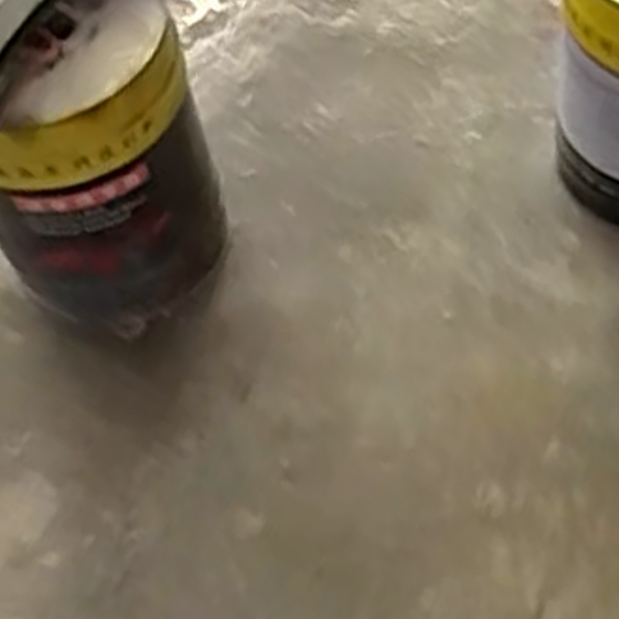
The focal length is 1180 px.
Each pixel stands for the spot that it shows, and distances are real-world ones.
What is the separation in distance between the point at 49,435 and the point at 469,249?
519 millimetres

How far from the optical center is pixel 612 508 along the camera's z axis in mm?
1226

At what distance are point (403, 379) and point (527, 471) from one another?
21.2cm

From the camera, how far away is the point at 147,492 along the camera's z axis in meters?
1.298

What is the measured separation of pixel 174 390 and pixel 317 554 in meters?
0.249

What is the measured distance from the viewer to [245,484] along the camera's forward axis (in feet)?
4.216

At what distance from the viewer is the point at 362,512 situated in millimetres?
1352

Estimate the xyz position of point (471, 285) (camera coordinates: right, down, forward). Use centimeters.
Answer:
(19.1, -2.9, 138.4)

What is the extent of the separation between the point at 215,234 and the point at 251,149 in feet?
0.553

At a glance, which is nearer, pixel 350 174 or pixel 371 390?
pixel 371 390

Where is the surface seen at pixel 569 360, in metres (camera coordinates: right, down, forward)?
(0.295, 0.058, 1.322)

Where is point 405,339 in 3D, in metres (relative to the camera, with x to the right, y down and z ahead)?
(0.115, 0.036, 1.413)

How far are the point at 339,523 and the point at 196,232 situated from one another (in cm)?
37.0

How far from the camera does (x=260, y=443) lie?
4.295ft

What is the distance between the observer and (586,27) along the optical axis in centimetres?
117.3

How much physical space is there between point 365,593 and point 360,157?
1.929 ft

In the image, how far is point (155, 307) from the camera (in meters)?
1.399

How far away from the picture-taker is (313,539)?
4.513ft

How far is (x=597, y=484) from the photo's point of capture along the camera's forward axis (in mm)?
1248

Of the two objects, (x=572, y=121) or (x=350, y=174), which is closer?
(x=572, y=121)

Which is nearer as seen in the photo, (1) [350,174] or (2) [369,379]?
(2) [369,379]
